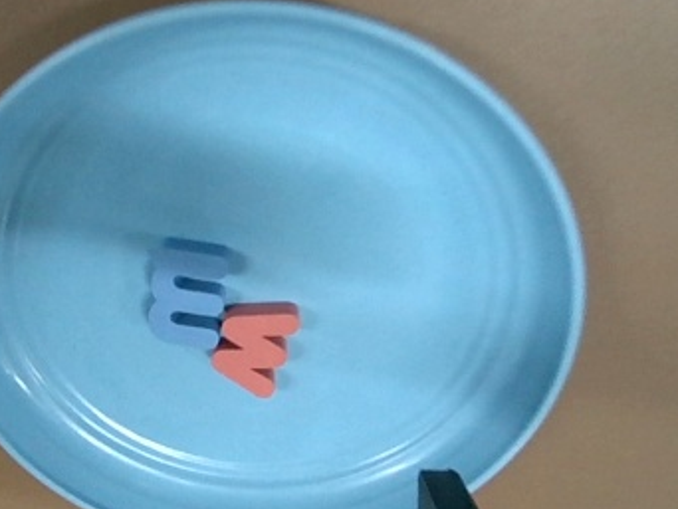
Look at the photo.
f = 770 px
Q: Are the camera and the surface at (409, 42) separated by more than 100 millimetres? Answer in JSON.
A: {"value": true}
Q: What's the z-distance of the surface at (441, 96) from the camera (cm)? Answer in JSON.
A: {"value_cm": 21.5}
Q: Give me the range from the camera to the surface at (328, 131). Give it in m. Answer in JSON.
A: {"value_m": 0.226}
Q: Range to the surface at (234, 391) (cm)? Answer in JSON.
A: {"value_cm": 27.0}
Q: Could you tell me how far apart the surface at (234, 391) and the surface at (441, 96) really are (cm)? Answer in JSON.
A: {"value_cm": 12.5}
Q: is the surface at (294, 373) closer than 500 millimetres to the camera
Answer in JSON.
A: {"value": true}
